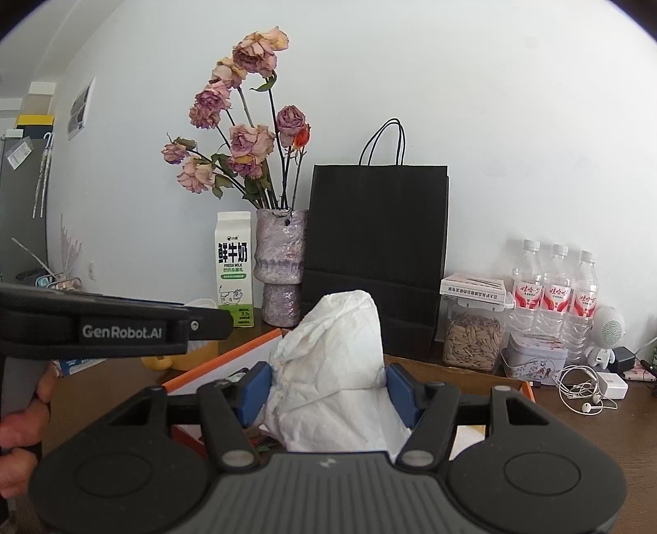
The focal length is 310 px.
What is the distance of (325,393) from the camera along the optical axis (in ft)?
0.41

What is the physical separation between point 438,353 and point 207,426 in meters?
0.51

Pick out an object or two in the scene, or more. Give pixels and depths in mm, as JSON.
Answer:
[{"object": "box", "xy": [230, 357], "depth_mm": 331}, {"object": "crumpled white paper wad", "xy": [333, 361], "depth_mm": 133}]

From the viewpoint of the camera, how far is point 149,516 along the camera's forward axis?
0.03 m

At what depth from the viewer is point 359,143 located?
58.9cm

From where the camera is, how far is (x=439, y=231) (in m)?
0.45

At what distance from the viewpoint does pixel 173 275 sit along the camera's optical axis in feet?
3.00

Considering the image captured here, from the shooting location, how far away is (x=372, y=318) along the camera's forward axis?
15.8cm

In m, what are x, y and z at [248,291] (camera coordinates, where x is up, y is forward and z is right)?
(0.011, 0.598, -0.162)

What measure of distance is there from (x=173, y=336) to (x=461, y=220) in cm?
55.9

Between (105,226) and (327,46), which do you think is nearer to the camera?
(327,46)

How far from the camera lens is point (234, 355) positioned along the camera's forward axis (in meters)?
0.34

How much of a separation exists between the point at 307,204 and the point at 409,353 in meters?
0.40

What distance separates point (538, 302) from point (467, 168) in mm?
287

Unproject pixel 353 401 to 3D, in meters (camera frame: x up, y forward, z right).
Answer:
(-0.043, 0.120, 0.010)

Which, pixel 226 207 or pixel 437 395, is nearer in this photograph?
pixel 437 395

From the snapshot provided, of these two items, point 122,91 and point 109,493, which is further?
point 122,91

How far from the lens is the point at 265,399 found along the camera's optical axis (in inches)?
4.77
